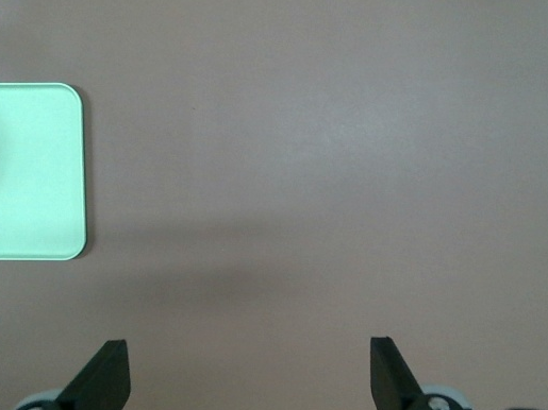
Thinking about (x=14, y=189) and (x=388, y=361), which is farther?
(x=14, y=189)

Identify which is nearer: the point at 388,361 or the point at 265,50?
the point at 388,361

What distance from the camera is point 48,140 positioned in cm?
61.4

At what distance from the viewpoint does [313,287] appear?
62.4 centimetres

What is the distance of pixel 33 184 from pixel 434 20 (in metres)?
0.643

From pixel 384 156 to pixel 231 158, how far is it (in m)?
0.227

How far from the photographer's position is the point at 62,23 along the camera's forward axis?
0.601m

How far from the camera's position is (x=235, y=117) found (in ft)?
1.990

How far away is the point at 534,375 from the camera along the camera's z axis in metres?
0.626

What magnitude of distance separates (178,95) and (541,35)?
53.7 cm

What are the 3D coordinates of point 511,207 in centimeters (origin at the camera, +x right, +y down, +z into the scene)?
(35.3, 0.4, 60.6)

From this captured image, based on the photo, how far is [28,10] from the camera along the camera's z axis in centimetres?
60.1

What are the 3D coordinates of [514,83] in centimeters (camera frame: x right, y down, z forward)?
(35.2, -17.8, 59.0)

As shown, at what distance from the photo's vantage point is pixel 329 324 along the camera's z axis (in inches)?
24.73

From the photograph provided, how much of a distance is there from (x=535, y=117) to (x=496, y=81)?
3.12 inches

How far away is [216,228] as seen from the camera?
62.1 cm

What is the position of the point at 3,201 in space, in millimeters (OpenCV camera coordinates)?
(-410, -6, 623)

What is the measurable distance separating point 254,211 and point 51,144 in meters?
0.321

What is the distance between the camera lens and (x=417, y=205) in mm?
610

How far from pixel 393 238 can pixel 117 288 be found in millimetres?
425
